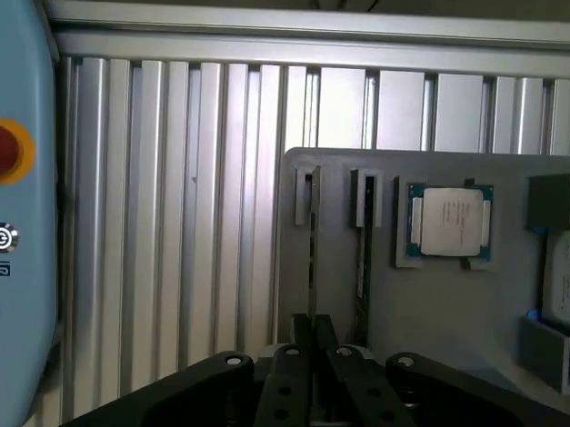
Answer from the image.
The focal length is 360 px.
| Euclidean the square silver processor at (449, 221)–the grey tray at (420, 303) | 59 millimetres. |
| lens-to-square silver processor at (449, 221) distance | 222 millimetres. |
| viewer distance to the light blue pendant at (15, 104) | 200 millimetres. |
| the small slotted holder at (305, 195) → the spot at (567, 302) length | 169 millimetres. |
